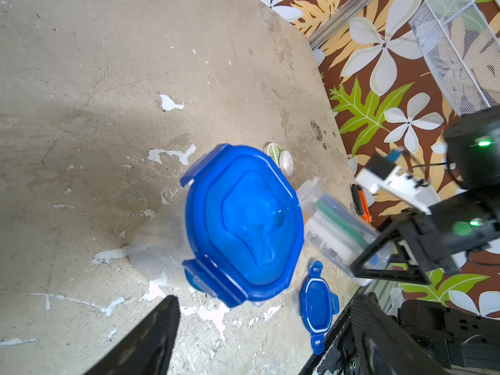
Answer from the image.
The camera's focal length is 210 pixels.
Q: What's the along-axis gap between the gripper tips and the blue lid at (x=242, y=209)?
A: About 1.5 in, forward only.
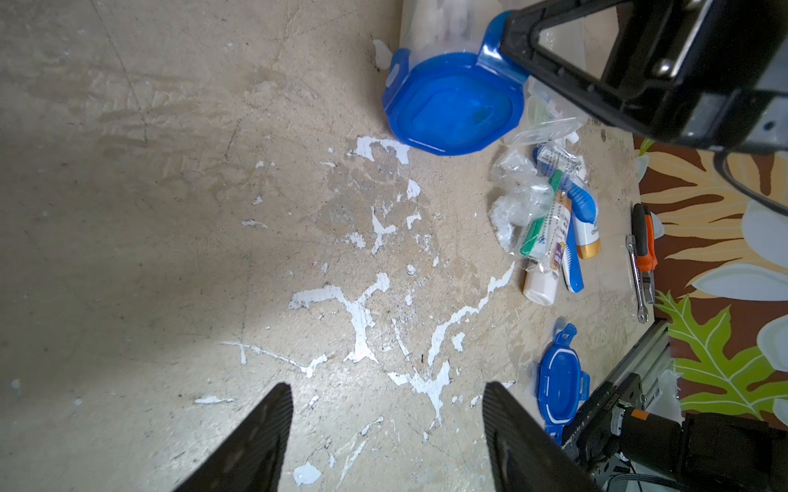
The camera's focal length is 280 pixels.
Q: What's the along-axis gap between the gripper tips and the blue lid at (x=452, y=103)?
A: About 4.9 in, forward only.
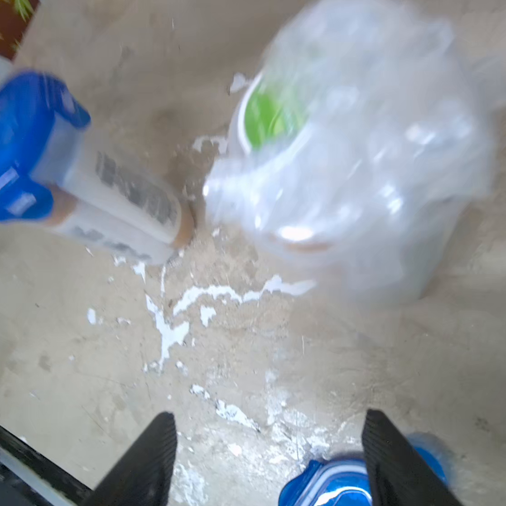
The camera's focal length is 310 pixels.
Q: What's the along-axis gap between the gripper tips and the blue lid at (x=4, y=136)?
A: About 4.7 in, forward only.
